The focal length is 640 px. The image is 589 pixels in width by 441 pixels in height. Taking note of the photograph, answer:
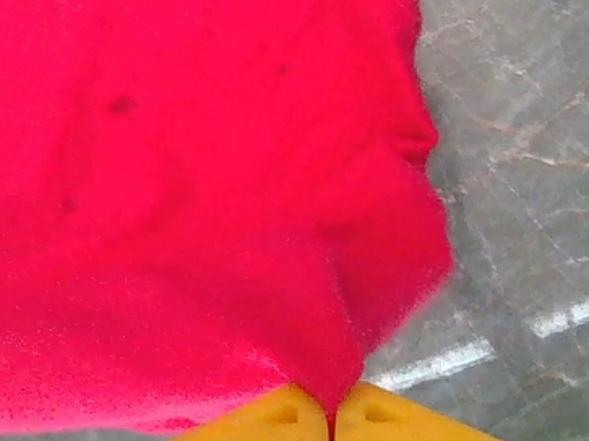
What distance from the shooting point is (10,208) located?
0.30 metres

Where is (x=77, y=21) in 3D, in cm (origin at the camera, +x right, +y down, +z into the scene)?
(-9.8, -9.0, 28.7)

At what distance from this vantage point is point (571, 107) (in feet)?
0.86

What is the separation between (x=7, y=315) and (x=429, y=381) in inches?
7.64

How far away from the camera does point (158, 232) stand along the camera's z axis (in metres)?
0.29

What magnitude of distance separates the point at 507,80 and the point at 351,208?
8.8cm

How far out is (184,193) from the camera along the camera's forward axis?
0.936ft

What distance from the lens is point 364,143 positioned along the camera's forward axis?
0.876ft

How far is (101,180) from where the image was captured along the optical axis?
0.961ft

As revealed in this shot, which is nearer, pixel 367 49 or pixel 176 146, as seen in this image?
pixel 367 49

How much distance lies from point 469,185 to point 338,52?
0.08m

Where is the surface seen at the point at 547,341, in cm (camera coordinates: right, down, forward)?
(11.4, 5.4, 28.2)

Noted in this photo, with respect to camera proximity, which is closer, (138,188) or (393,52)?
(393,52)

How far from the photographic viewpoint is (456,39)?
0.27m

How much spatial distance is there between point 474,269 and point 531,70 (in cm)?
9.1

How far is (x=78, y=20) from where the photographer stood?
0.29 metres

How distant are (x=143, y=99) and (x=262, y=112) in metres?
0.06

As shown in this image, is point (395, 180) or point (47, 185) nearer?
point (395, 180)

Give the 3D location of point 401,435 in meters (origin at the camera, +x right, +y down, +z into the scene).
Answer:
(0.013, 0.025, 0.075)

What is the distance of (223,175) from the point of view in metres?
0.28

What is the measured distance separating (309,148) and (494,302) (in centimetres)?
10.8
